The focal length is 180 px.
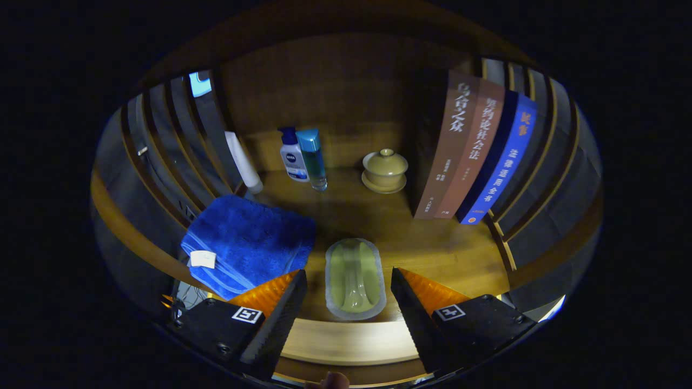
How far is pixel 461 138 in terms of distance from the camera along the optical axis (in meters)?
0.163

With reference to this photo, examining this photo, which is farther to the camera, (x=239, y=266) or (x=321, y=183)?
(x=321, y=183)

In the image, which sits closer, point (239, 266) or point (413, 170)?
point (239, 266)

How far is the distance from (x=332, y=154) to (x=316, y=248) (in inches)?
8.98

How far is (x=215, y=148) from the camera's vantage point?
0.270m

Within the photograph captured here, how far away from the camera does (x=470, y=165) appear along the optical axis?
0.188m

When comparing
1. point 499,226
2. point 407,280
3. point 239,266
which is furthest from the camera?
point 499,226

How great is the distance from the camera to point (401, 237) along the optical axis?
25.9 cm

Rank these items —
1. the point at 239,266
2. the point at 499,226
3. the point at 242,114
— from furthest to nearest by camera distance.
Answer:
the point at 242,114, the point at 499,226, the point at 239,266

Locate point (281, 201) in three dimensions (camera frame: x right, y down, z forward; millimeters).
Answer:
(-128, 15, 337)

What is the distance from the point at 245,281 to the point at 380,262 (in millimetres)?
174

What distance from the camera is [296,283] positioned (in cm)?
11.0

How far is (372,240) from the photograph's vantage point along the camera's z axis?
0.261 metres

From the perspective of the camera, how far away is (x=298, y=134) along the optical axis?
0.261 metres

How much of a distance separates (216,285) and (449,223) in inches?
15.45

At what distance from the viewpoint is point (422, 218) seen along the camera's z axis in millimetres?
283

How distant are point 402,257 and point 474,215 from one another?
0.149 m

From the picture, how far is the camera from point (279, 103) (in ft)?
0.922

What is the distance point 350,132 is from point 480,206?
0.281m

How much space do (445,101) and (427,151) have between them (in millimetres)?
94

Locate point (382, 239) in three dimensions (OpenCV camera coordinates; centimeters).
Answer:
(5.6, 7.9, 26.0)

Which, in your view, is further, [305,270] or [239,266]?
[305,270]

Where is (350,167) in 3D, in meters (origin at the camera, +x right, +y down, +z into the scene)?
(0.011, -0.070, 0.401)
